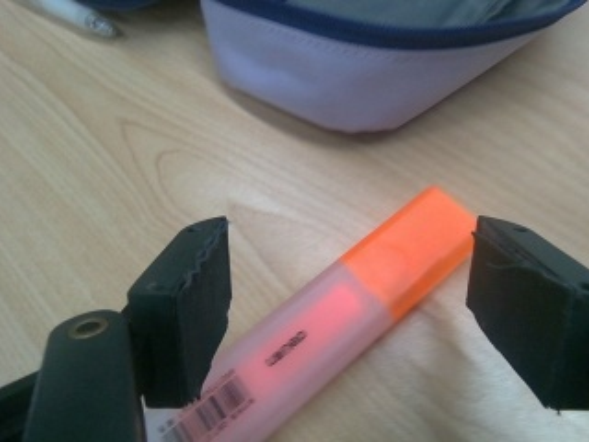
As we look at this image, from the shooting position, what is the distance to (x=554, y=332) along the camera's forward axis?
6.6 centimetres

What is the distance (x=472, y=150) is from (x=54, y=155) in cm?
17.2

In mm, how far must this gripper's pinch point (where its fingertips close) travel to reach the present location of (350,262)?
5

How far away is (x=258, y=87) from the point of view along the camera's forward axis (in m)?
0.162

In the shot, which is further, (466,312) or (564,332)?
(466,312)

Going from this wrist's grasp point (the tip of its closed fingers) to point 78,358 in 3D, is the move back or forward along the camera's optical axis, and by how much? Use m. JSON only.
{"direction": "back", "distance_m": 0.053}

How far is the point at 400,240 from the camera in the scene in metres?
0.116

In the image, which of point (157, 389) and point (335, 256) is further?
point (335, 256)

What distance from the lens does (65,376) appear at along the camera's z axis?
55 millimetres

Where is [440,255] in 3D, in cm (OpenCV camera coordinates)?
(4.3, 1.0, 11.4)

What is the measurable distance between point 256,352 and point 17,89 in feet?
0.608

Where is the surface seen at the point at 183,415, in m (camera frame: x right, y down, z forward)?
(-0.026, 0.046, 0.096)

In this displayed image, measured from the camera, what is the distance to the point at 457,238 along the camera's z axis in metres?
0.117

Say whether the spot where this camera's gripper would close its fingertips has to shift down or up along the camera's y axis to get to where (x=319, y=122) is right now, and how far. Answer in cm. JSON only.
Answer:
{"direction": "up", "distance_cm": 4.6}

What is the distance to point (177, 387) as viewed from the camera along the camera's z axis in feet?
0.230

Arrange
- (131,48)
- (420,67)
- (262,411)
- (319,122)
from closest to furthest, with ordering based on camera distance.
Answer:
(262,411), (420,67), (319,122), (131,48)

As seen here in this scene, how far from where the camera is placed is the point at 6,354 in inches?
5.20

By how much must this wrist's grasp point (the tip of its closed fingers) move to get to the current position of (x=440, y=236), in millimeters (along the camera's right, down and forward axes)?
(29, -4, 5)

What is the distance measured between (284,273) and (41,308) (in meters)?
0.083

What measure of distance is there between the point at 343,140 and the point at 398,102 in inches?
1.10

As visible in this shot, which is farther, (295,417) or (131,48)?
(131,48)

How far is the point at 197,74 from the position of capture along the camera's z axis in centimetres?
19.1

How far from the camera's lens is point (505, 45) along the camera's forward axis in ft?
0.436

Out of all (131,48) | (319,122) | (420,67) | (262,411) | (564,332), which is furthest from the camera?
(131,48)

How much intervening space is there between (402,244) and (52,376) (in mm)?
89

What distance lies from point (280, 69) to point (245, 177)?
0.043 m

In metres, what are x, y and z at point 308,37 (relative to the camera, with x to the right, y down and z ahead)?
(0.005, -0.062, 0.136)
